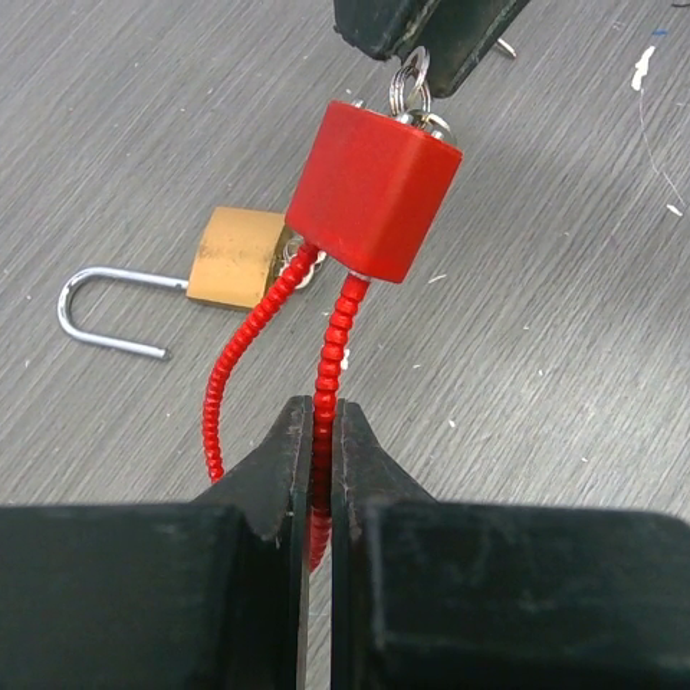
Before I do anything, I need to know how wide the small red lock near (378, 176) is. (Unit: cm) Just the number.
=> 3.0
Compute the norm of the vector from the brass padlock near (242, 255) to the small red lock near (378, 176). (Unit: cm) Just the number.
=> 19.8
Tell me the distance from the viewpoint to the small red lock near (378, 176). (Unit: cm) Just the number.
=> 11.1
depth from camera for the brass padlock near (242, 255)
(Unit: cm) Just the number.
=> 30.1
